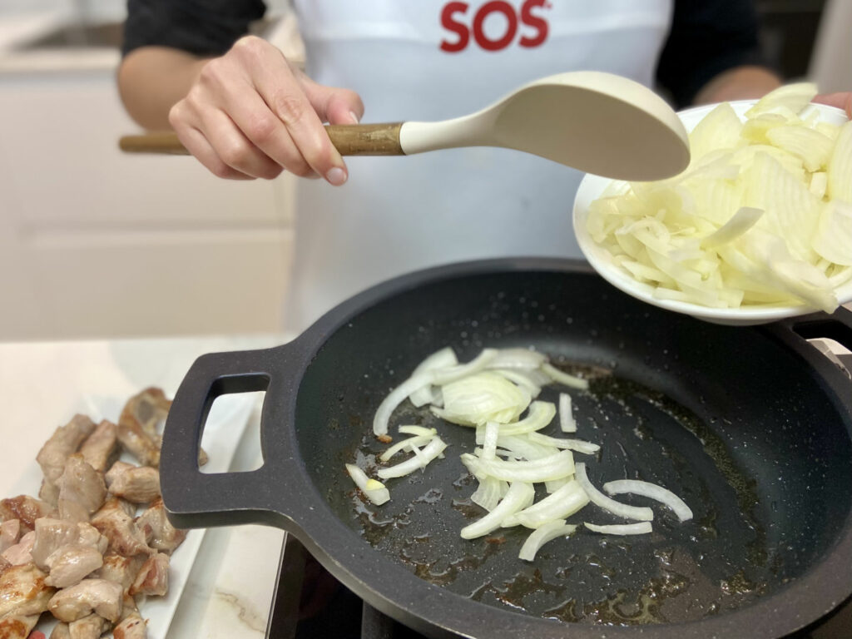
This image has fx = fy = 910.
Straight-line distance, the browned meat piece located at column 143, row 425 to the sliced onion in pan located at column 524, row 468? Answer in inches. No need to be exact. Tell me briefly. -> My estimate is 9 inches.
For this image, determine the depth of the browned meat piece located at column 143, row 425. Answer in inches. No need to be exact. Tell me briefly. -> Close to 22 inches.
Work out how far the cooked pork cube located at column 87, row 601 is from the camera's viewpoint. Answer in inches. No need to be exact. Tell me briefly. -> Roughly 17 inches from the viewpoint.
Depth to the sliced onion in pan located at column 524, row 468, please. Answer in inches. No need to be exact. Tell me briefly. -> Looks like 20 inches.
